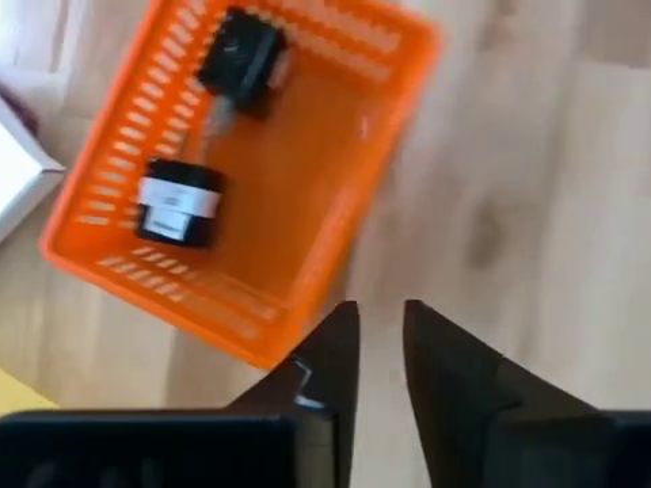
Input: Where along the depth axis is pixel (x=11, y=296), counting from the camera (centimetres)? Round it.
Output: The camera is 25 cm from pixel (x=11, y=296).
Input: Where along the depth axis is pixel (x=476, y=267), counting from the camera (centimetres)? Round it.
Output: The camera is 23 cm from pixel (x=476, y=267).
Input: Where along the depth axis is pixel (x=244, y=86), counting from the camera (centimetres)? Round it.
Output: The camera is 20 cm from pixel (x=244, y=86).
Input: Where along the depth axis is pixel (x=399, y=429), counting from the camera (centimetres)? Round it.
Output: The camera is 24 cm from pixel (x=399, y=429).
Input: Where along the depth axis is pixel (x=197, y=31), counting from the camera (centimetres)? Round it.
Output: The camera is 20 cm from pixel (x=197, y=31).
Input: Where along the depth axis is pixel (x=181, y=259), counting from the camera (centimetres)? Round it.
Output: The camera is 23 cm from pixel (x=181, y=259).
